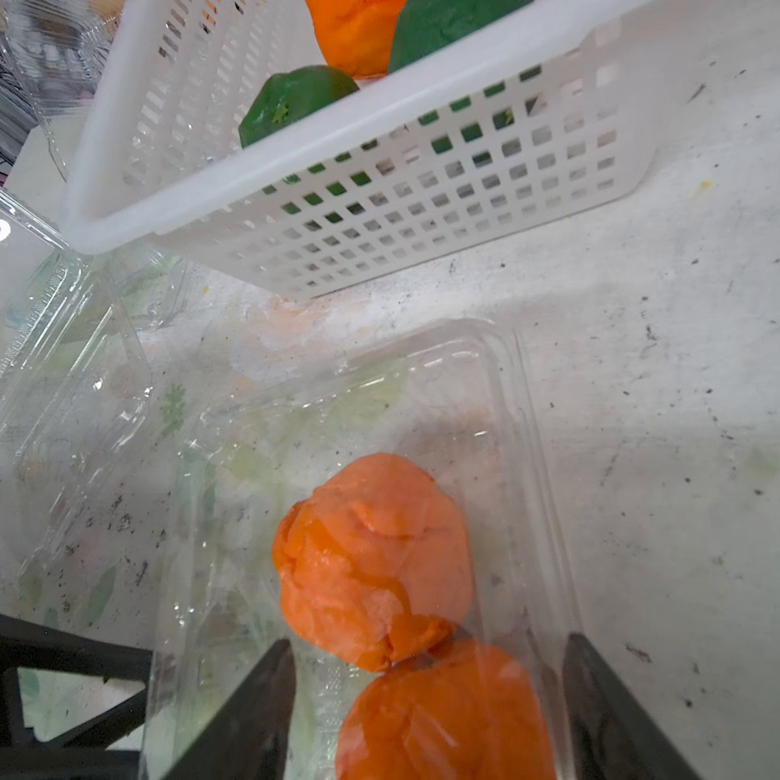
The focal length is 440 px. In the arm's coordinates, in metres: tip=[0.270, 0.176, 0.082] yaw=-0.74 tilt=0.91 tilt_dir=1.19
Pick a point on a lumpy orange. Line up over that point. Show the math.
Lumpy orange: at (444, 721)
Going straight down, the gripper lands at: (511, 629)
Error right in the picture ≈ -0.006 m
Error up in the picture ≈ -0.016 m
Picture right, in the arm's axes = (cos(yaw), sin(yaw)) = (cos(-0.74), sin(-0.74)) = (0.738, -0.674)
Picture up, in the arm's axes = (-sin(yaw), cos(yaw)) = (0.674, 0.738)
Move = error right × picture right + error up × picture up = -0.006 × (0.738, -0.674) + (-0.016) × (0.674, 0.738) = (-0.015, -0.008) m
Target = tip + move = (0.270, 0.176) + (-0.015, -0.008) = (0.255, 0.168) m
Distance to move = √((-0.015)² + (-0.008)²) = 0.017 m
Already lined up (within 0.02 m)? 0.017 < 0.02, so yes
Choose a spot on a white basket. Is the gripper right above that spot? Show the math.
White basket: at (422, 177)
Going straight down, the gripper lands at: (511, 629)
Error right in the picture ≈ -0.010 m
Error up in the picture ≈ 0.147 m
Picture right, in the arm's axes = (cos(yaw), sin(yaw)) = (cos(-0.74), sin(-0.74)) = (0.738, -0.674)
Picture up, in the arm's axes = (-sin(yaw), cos(yaw)) = (0.674, 0.738)
Move = error right × picture right + error up × picture up = -0.010 × (0.738, -0.674) + 0.147 × (0.674, 0.738) = (0.092, 0.115) m
Target = tip + move = (0.270, 0.176) + (0.092, 0.115) = (0.362, 0.291) m
Distance to move = √(0.092² + 0.115²) = 0.147 m
Lined up (within 0.02 m)? 0.147 ≥ 0.02, so no
